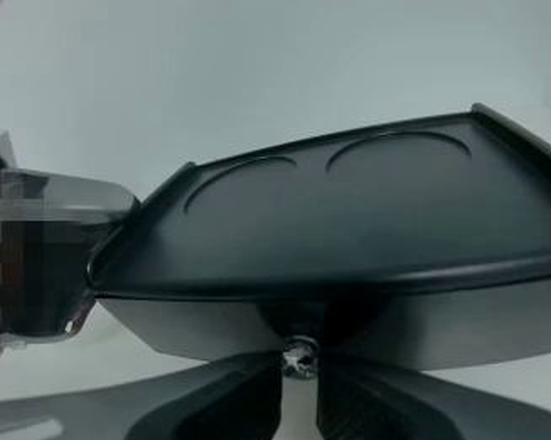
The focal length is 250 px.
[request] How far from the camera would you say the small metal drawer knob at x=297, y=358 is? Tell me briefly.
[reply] It's about 97mm away.
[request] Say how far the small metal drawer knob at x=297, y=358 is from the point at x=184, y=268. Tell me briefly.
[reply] Somewhere around 62mm.
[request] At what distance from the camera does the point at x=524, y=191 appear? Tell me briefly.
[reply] Close to 89mm.
